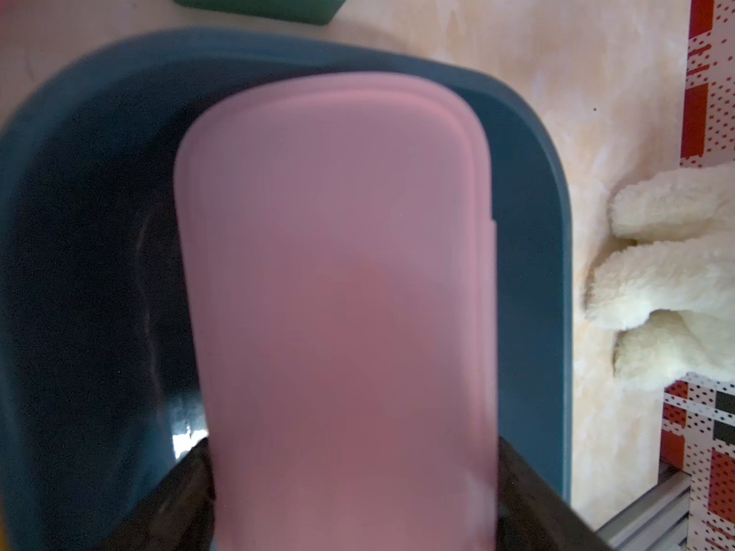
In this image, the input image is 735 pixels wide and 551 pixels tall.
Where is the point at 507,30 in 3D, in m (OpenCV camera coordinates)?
(0.080, -0.132, 0.187)

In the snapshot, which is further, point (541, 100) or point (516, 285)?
point (541, 100)

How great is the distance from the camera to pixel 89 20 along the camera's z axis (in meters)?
0.099

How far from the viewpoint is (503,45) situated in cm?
18.6

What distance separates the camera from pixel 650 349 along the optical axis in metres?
0.262

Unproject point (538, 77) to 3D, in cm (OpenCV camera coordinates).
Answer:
(10.5, -11.5, 20.3)

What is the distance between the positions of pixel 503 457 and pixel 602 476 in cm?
29.1

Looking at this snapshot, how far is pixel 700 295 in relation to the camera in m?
0.212

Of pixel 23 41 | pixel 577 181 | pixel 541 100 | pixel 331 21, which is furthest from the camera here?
pixel 577 181

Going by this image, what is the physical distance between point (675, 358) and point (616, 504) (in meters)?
0.151

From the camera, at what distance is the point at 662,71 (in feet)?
0.896

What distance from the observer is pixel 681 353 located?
0.251 metres

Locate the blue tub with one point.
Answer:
[39,238]

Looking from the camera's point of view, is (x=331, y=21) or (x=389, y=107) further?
(x=331, y=21)

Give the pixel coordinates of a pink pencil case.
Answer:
(333, 288)

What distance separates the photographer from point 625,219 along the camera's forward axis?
0.252 meters

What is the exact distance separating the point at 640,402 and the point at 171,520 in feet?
1.270

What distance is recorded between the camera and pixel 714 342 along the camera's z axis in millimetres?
224

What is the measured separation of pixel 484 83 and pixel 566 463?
154 millimetres
